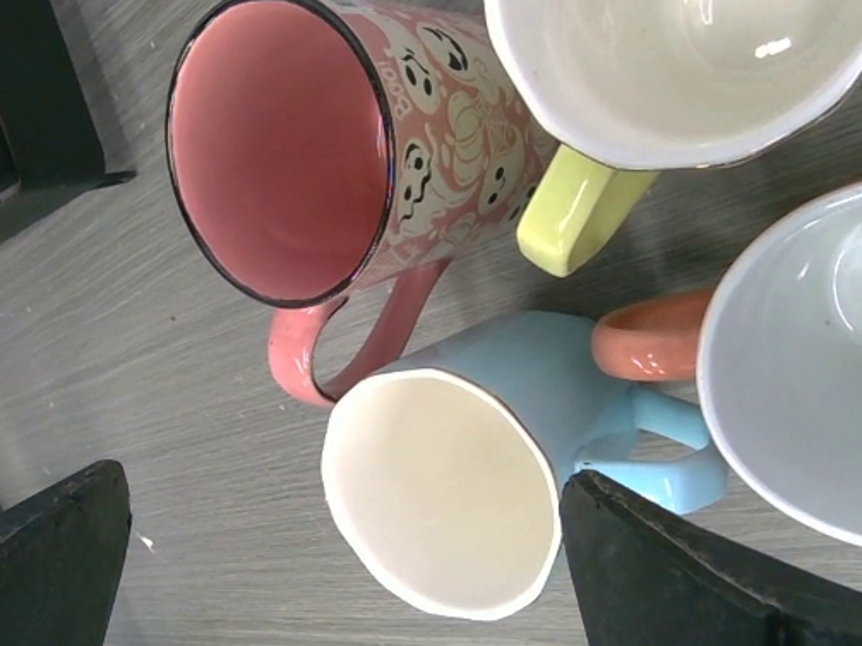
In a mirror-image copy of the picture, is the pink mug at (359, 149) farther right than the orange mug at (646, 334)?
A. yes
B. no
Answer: A
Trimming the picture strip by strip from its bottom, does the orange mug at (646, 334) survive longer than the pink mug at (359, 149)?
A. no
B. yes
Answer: A
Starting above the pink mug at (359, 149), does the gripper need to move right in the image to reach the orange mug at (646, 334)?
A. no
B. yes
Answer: B
